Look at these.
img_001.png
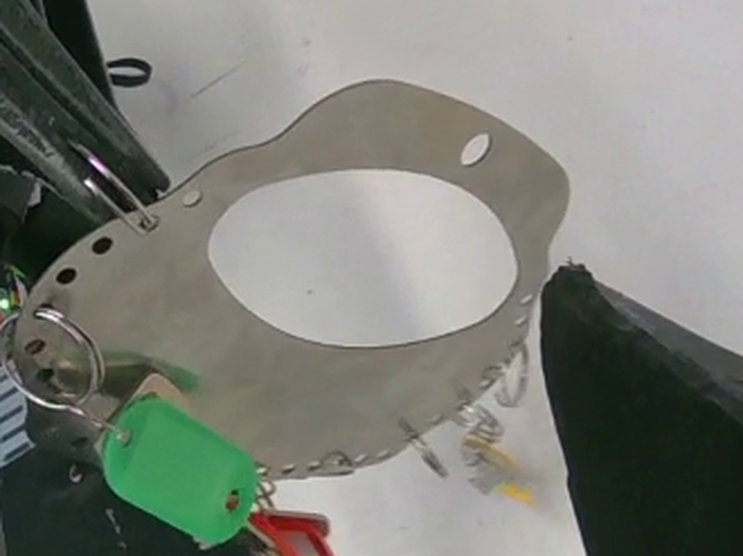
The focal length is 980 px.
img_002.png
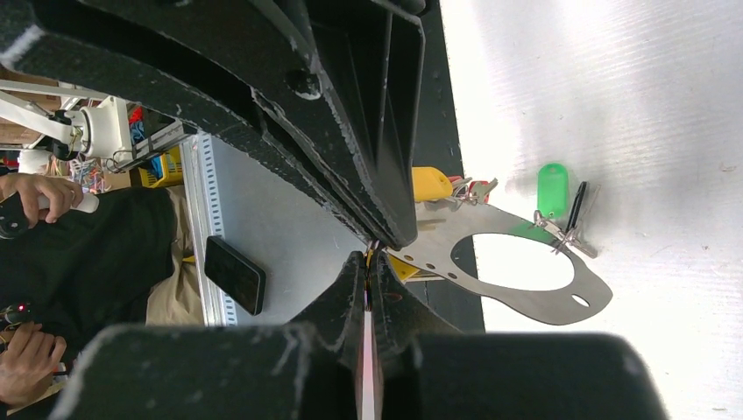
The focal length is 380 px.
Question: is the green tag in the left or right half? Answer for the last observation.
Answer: right

